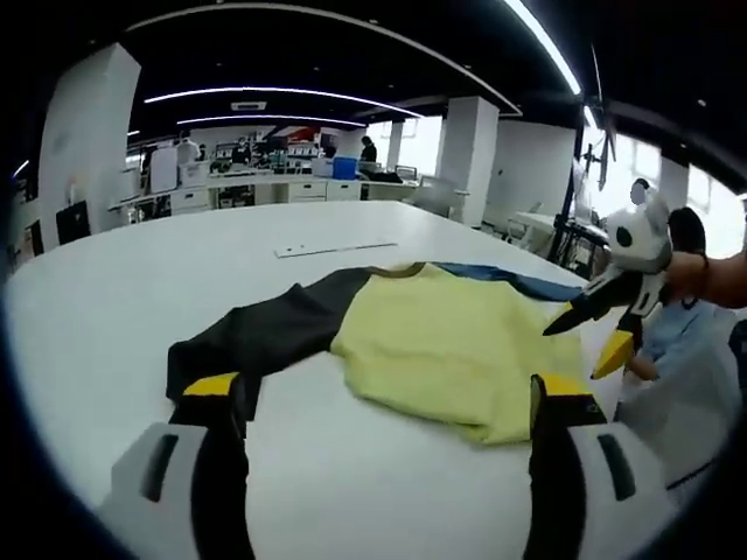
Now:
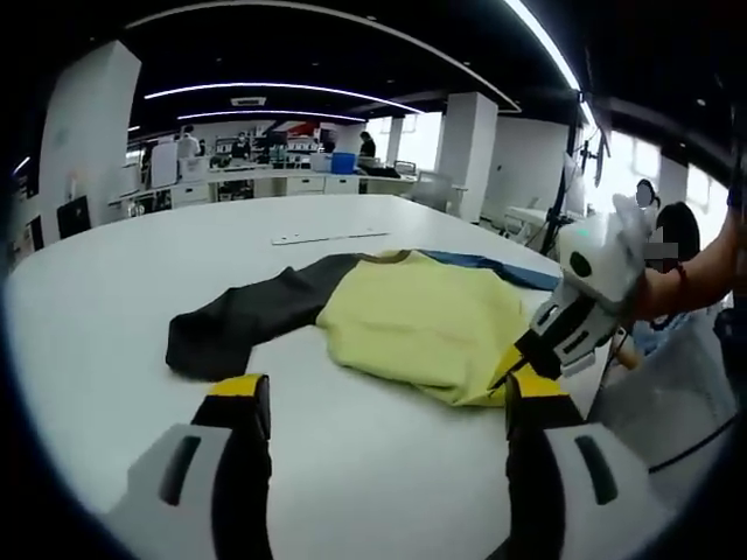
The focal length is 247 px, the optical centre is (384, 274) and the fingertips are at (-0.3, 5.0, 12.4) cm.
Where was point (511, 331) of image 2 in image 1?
[535, 356]
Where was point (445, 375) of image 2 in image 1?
[471, 409]
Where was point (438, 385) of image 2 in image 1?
[465, 422]
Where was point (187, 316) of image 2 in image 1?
[187, 344]
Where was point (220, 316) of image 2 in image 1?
[225, 343]
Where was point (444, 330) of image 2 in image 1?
[466, 355]
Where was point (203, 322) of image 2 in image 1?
[207, 351]
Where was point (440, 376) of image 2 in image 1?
[466, 411]
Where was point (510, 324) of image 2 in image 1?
[533, 345]
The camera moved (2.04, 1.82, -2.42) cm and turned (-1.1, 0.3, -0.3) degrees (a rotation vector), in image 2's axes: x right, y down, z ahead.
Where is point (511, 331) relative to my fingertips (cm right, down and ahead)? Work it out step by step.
In image 1: (535, 356)
Lens distortion: too large to triangulate
Estimated depth ≈ 29.3 cm
Right of the camera ≈ 17.0 cm
Down from the camera ≈ 7.7 cm
Offset = (right, down, depth) − fingertips = (17.0, 7.7, 29.3) − (-0.3, 5.0, 12.4) = (17.3, 2.7, 16.9) cm
Would the fingertips close on that exact spot? no
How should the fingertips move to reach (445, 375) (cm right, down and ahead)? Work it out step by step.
In image 1: (471, 409)
Lens distortion: too large to triangulate
Estimated depth ≈ 22.1 cm
Right of the camera ≈ 5.9 cm
Down from the camera ≈ 9.8 cm
Offset = (right, down, depth) − fingertips = (5.9, 9.8, 22.1) − (-0.3, 5.0, 12.4) = (6.2, 4.8, 9.7) cm
Would the fingertips close on that exact spot? no
